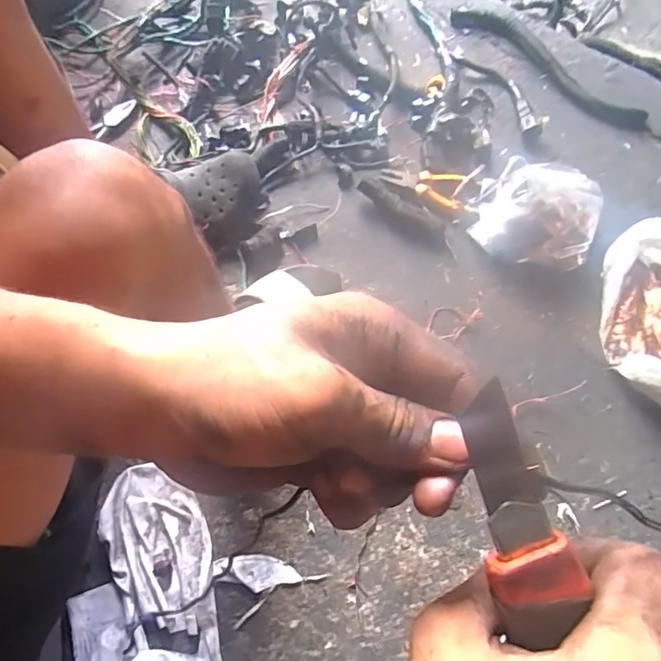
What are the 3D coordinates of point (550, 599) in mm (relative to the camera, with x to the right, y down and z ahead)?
(69, 84, 160)

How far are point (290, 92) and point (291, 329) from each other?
2.789ft

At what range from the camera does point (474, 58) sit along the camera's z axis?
0.947 meters

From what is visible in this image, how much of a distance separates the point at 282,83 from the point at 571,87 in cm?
49.9

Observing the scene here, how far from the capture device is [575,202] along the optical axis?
0.767m

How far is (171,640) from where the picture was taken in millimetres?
624

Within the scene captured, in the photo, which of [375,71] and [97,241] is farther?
[375,71]

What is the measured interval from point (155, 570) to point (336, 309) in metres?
0.605

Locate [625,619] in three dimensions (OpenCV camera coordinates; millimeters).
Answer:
(86, 85, 151)

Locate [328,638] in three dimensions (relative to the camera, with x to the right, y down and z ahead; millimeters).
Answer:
(-4, 386, 630)

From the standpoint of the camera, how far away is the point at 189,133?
0.860 meters

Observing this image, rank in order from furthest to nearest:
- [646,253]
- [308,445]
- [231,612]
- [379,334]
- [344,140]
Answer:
[344,140], [646,253], [231,612], [379,334], [308,445]

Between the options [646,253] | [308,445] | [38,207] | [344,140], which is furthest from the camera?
[344,140]

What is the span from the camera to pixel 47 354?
18.3 cm

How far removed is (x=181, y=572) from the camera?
2.126 feet

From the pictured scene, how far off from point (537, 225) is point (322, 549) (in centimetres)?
55.7

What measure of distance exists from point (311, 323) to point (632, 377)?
0.689 meters

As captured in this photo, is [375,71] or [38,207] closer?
[38,207]

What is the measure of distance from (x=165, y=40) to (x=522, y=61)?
634 millimetres

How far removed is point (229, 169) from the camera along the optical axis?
0.769m

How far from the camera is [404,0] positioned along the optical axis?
0.987 meters

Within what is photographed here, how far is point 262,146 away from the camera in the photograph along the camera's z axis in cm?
85.9

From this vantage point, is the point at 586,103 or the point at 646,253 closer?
the point at 646,253
